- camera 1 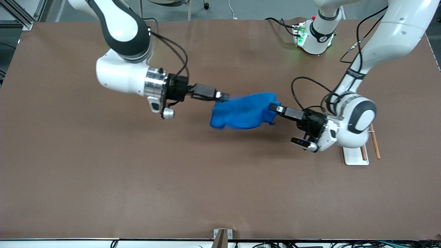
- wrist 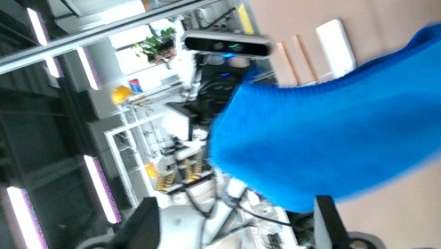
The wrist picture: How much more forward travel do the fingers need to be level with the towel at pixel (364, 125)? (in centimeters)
11.2 cm
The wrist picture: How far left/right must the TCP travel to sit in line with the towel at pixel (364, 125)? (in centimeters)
9.5 cm right
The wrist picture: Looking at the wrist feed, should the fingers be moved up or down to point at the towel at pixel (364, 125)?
up
